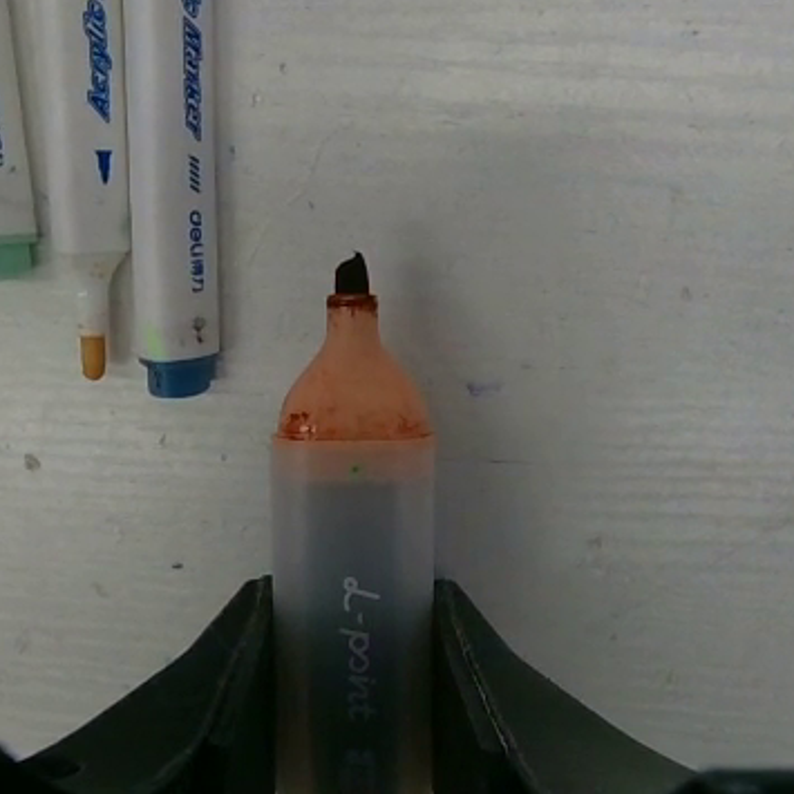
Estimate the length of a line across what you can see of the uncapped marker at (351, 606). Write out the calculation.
Actual size: about 2.2 cm
Edge pixels: (273, 606), (430, 606)
Size in the image = 430 - 273 = 157 px
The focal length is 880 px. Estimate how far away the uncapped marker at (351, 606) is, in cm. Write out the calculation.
Depth = focal length * actual size / size in the image = 880 * 2.2 / 157 = 12.3 cm
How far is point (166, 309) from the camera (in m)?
0.133
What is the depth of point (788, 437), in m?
0.136
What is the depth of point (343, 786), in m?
0.124
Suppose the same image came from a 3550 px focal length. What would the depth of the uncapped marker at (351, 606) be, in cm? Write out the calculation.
Depth = focal length * actual size / size in the image = 3550 * 2.2 / 157 = 49.7 cm
